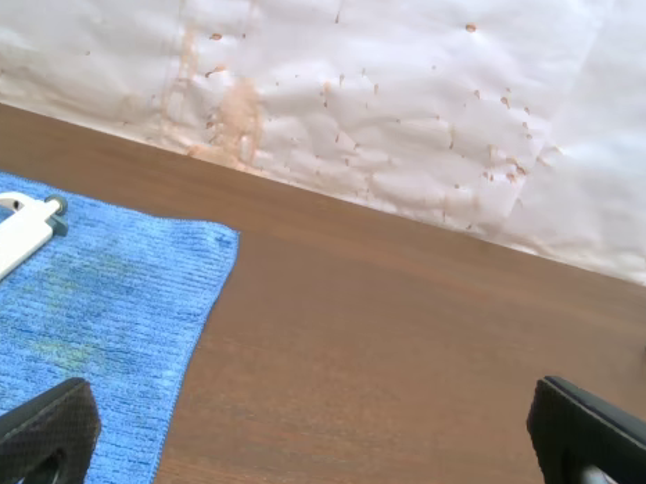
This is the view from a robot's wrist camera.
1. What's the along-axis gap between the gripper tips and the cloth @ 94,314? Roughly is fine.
Looks like 7 inches.
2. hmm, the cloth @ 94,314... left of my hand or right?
Left, no doubt.
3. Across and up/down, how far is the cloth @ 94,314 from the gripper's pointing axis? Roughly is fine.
Shift 6 inches left and 5 inches down.
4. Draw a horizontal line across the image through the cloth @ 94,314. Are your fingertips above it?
No.
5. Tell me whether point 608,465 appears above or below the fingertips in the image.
In the image, point 608,465 is below the fingertips.
